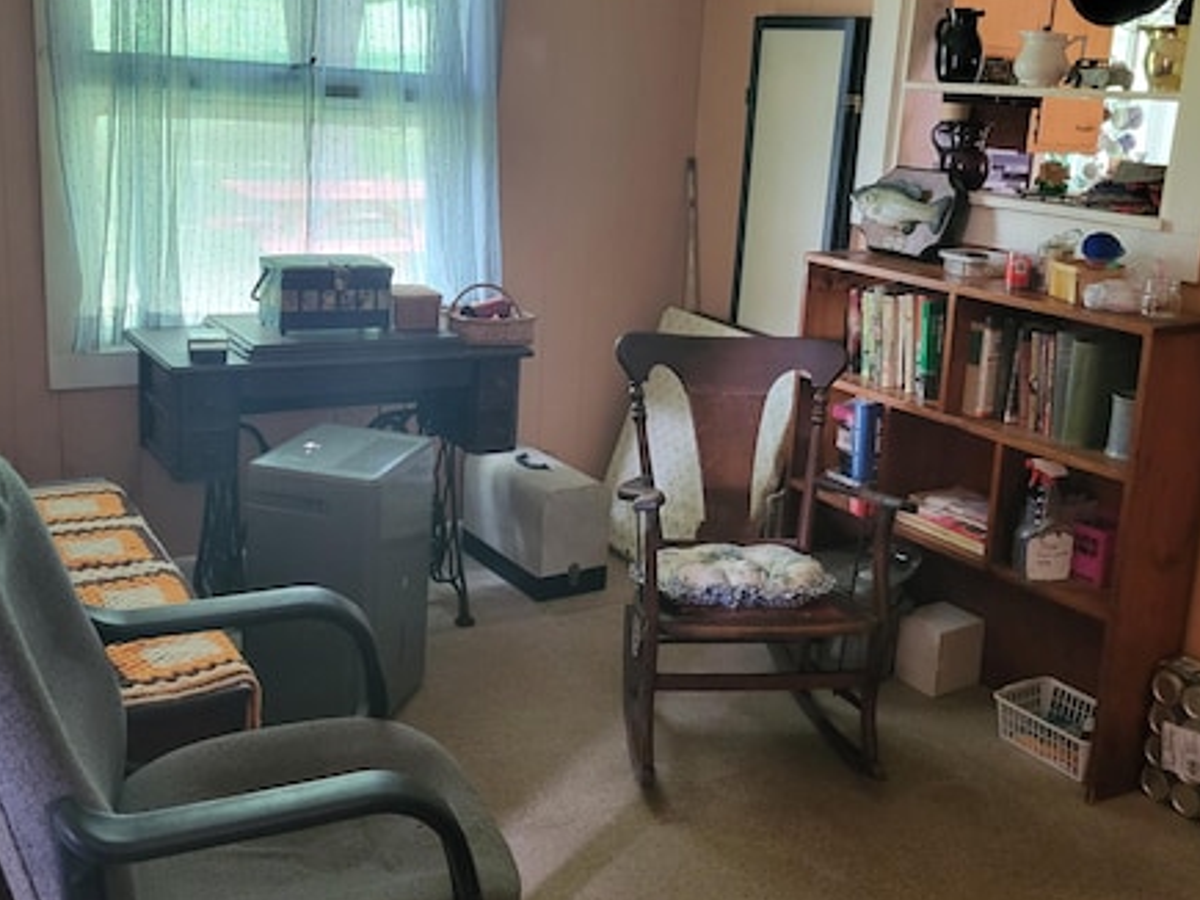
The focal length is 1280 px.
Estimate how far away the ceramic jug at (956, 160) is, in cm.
336.3
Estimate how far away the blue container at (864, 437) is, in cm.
342.6
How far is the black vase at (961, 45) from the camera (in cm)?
339.6
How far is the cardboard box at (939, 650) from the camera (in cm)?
333.4
